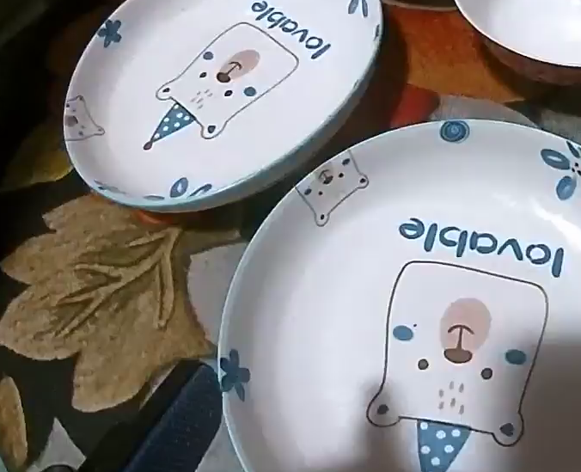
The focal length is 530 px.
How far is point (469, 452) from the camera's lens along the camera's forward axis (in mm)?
181

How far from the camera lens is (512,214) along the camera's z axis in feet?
0.69

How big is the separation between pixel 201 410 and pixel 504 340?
0.14m

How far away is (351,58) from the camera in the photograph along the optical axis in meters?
0.27

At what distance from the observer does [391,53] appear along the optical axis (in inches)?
10.94

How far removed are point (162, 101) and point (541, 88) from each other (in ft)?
0.69

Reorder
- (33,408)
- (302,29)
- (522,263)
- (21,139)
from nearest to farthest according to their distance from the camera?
(522,263) < (33,408) < (302,29) < (21,139)

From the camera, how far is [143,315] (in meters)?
0.26

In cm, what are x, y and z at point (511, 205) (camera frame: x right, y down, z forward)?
(9.3, -1.3, 21.1)

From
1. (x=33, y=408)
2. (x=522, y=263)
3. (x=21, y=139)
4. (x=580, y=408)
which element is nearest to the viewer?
(x=580, y=408)

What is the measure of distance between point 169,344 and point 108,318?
41 mm

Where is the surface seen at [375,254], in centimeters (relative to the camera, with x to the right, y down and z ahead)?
(3.6, 0.8, 22.4)

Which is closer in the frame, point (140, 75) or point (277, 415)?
point (277, 415)

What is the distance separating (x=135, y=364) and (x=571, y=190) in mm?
214

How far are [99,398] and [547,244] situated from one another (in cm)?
22.2

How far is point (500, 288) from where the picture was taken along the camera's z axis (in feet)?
0.66

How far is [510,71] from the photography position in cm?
25.3

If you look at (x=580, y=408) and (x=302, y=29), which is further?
(x=302, y=29)

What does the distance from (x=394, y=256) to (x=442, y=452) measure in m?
0.08

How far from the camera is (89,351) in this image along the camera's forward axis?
0.842 ft

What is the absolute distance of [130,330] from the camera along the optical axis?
0.834ft

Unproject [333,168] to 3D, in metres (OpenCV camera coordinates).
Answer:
(0.017, -0.027, 0.215)

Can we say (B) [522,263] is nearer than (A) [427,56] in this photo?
Yes
